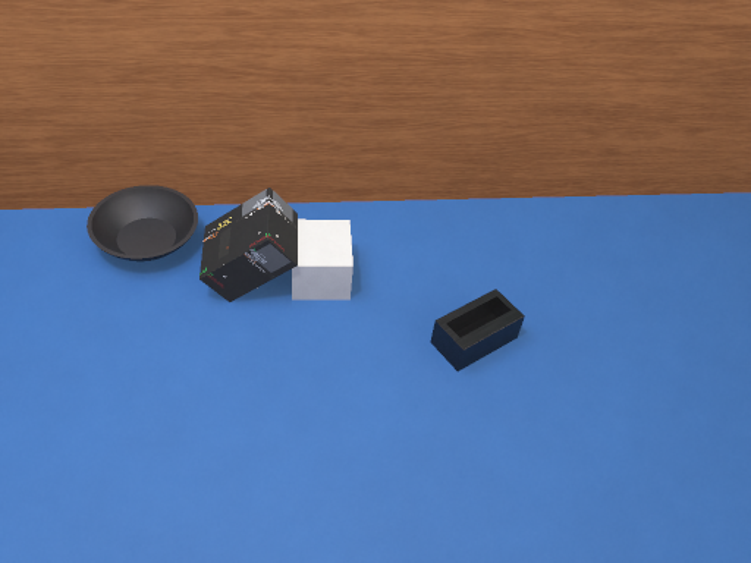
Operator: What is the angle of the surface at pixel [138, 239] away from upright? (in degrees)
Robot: 90°
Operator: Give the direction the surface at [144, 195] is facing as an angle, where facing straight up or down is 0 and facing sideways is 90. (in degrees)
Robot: 53°
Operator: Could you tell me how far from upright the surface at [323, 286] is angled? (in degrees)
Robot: 0°
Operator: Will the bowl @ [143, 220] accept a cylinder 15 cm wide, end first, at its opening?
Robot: no
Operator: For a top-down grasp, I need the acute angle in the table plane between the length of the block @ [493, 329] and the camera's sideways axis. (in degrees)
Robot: 36°
